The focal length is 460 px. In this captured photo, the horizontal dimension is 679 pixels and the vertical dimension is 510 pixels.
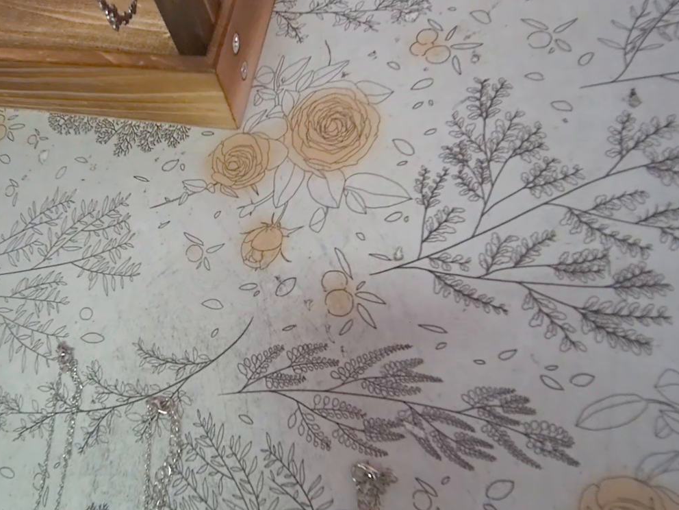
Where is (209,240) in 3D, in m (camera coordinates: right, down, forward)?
(-0.054, -0.006, 0.183)

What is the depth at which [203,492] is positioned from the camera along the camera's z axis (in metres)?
0.152

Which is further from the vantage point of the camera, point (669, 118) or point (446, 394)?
point (669, 118)

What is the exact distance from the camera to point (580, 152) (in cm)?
19.0

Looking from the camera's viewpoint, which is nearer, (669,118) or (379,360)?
(379,360)

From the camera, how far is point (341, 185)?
0.189 meters

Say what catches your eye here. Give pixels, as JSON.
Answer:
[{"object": "jewelry display stand", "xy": [9, 69]}]

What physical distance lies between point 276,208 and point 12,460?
0.145 metres

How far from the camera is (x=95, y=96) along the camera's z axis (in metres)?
0.189

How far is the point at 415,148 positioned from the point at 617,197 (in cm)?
6.6

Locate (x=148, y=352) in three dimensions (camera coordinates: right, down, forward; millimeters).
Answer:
(-76, 36, 169)

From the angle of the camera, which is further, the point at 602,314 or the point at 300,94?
the point at 300,94

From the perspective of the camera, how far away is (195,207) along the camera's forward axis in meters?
0.188

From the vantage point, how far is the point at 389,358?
6.58 inches

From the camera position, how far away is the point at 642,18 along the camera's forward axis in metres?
0.207

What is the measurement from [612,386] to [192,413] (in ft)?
0.445

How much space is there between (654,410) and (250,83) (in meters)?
0.178

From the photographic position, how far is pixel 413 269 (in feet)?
0.583
